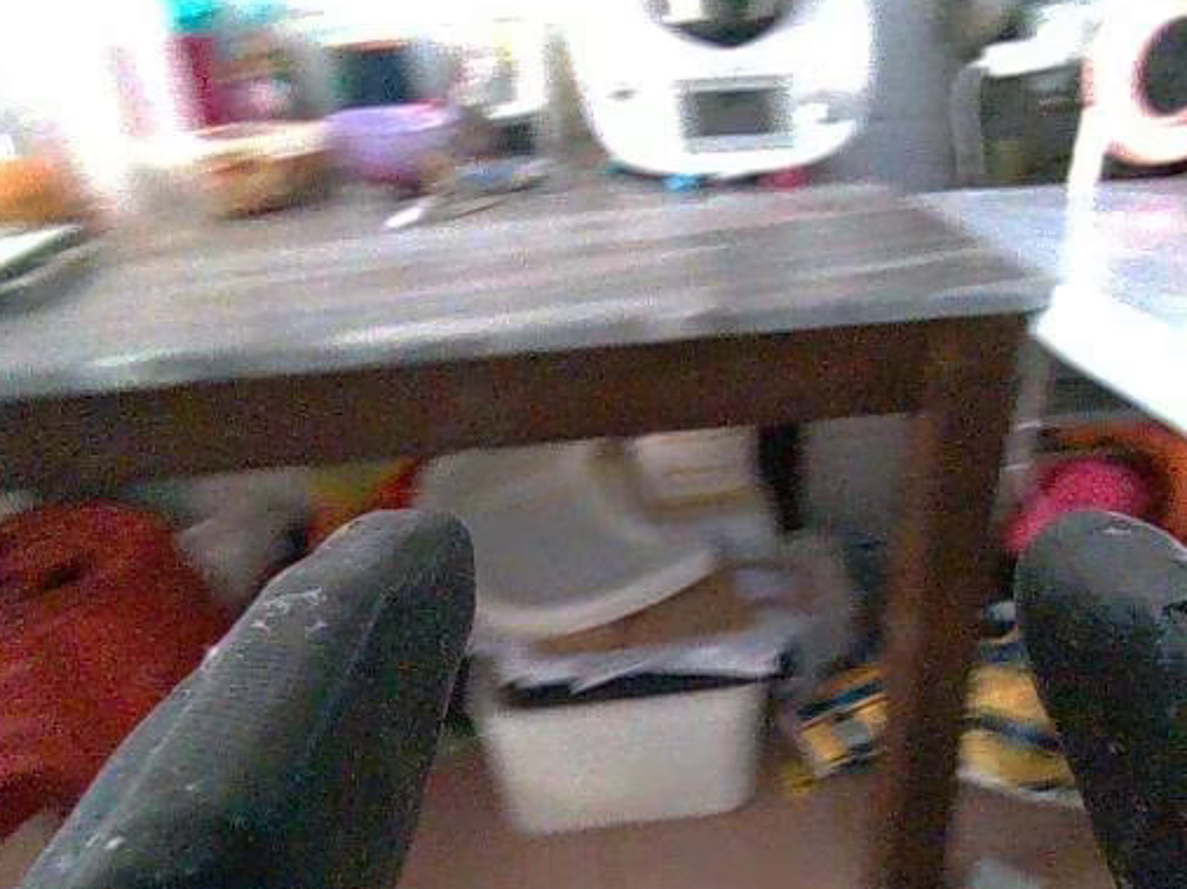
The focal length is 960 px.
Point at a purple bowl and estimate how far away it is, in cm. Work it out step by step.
Location: (381, 141)
Edges: (331, 145), (449, 145)
Span in pixels = 449 − 331 = 118 px
Actual span ≈ 11.5 cm
Distance = focal length × actual span / span in pixels = 960 × 11.5 / 118 = 93.6 cm
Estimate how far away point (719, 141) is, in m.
0.902
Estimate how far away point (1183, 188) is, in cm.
86.4
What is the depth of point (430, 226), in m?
0.821
